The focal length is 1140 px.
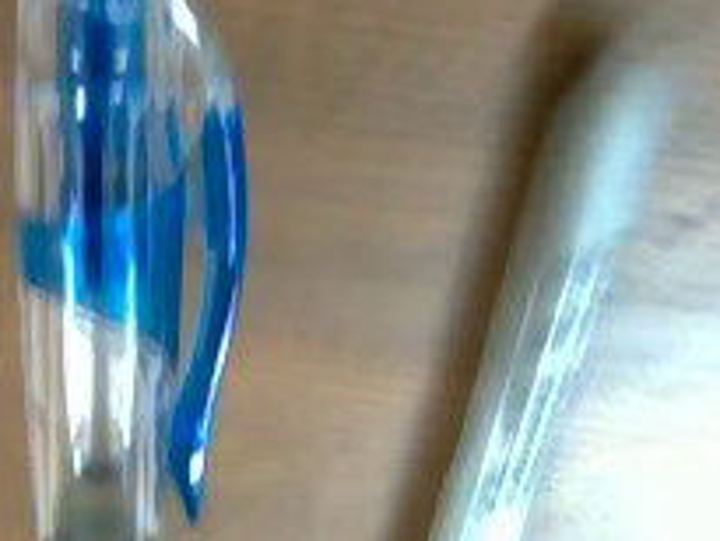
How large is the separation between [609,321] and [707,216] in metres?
0.021

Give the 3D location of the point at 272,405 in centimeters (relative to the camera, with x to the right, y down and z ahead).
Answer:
(-1.4, 2.1, 18.0)

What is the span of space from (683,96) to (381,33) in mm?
43

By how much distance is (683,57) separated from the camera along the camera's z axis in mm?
164

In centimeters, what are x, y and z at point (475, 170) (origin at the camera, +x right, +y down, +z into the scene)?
(1.5, -1.4, 16.6)

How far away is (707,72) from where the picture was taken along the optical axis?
16.5 centimetres

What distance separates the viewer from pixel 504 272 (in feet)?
0.576

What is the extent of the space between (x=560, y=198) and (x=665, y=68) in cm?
2.2

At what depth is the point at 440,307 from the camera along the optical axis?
0.580ft

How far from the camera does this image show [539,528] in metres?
0.202

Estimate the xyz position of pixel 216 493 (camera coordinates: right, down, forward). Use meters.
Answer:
(-0.024, 0.036, 0.187)

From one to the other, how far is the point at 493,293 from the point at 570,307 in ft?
0.039

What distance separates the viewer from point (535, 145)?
166 mm

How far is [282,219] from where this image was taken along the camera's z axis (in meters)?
0.165

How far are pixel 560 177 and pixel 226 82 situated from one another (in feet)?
0.162

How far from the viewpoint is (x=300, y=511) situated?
0.629 ft

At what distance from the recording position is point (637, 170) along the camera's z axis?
0.559 feet
